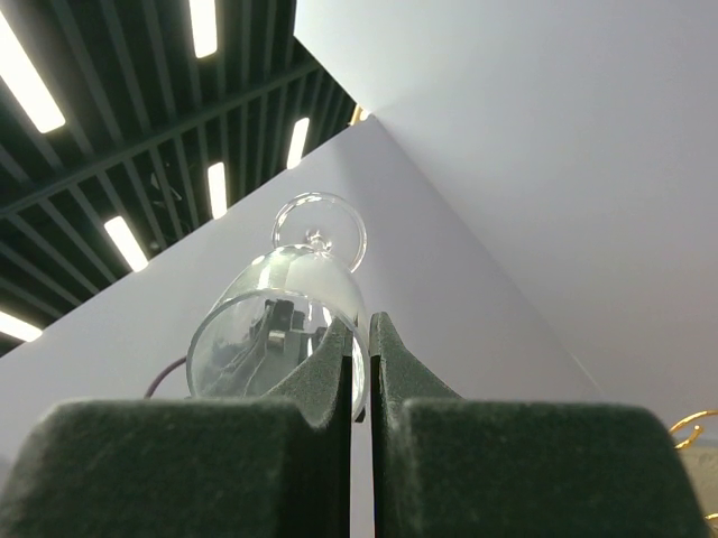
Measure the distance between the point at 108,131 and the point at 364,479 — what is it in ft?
7.21

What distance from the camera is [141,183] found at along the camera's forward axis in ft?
8.47

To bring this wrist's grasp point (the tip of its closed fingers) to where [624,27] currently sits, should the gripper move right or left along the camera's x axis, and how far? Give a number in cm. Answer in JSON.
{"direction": "right", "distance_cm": 31.2}

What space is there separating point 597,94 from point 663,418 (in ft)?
2.15

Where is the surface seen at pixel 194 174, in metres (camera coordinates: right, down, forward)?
(-1.092, -0.640, 2.789)

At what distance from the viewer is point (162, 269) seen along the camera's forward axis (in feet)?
2.74

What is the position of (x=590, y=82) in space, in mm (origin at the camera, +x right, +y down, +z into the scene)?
(305, -262, 593)

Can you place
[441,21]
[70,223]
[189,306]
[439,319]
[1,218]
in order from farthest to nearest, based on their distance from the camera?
[70,223]
[1,218]
[439,319]
[189,306]
[441,21]

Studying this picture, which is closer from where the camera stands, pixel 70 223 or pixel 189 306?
pixel 189 306

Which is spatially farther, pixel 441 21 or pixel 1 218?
pixel 1 218

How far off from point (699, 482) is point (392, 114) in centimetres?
88.0

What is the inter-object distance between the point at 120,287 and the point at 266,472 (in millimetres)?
898

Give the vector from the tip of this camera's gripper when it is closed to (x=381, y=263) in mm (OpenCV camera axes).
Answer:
(34, -39, 781)

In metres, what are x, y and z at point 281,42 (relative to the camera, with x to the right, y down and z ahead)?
(-0.491, -1.340, 2.514)

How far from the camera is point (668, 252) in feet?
2.14

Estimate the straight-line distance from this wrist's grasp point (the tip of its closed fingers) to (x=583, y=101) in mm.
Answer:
618

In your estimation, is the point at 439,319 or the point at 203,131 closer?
the point at 439,319

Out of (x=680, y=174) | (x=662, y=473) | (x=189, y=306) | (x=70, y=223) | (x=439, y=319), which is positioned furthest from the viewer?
(x=70, y=223)

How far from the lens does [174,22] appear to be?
200.6 centimetres

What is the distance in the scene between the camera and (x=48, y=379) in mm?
749

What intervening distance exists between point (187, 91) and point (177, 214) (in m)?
0.94

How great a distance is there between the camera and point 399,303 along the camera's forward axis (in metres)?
0.92

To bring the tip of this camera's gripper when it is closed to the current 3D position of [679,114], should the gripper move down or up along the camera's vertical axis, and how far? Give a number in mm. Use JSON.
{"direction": "up", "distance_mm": 212}

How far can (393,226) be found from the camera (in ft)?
3.14

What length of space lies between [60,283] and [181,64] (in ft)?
5.42

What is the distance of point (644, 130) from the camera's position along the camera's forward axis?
0.58 m

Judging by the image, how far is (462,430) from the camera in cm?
3.3
